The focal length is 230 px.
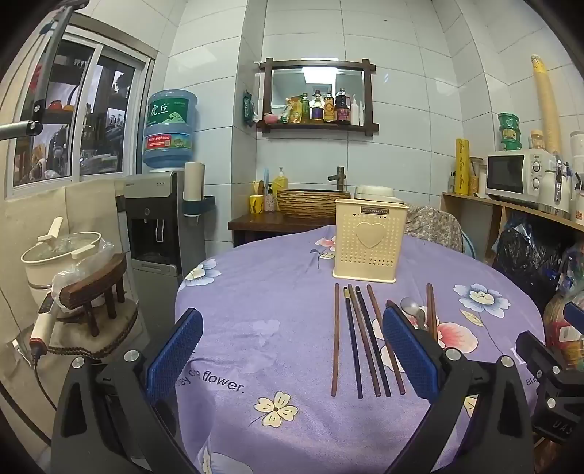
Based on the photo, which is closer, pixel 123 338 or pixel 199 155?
pixel 123 338

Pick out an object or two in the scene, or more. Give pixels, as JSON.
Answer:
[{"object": "water dispenser", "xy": [157, 219]}]

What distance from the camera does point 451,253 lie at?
57.4 cm

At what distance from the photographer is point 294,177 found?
1382 mm

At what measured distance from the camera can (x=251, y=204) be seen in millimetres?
1282

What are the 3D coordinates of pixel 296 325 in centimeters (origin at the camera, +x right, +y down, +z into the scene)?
(0.6, 11.0, 29.1)

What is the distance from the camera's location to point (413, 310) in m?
0.31

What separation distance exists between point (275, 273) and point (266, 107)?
49.10 inches

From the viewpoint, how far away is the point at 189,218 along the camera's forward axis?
903 millimetres

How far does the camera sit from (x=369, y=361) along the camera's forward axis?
222 mm

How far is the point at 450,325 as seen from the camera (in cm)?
26.3

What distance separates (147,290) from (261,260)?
2.648ft

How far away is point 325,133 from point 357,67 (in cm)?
54.8

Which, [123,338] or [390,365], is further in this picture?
[123,338]

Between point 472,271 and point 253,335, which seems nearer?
point 253,335

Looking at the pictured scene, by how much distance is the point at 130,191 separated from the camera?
810 mm

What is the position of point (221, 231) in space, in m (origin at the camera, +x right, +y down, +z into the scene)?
(-0.366, -0.068, 1.116)

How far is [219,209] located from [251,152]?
449mm
